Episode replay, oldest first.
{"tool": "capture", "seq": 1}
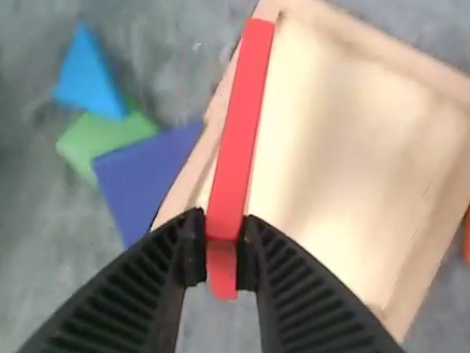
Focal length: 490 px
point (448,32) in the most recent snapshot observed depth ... 23 cm
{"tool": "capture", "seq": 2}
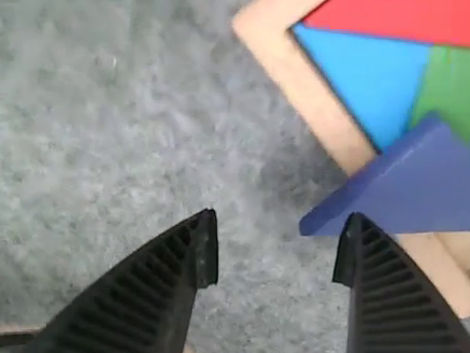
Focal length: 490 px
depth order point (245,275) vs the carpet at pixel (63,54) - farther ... point (245,275)
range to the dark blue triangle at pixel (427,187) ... 14 cm
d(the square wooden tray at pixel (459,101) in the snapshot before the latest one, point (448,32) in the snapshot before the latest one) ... 3 cm
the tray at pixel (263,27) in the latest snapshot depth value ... 13 cm
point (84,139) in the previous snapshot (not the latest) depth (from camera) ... 22 cm
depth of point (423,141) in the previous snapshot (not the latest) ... 22 cm
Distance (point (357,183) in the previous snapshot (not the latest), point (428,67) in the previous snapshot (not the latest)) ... 6 cm
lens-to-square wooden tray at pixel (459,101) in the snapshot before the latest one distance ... 22 cm
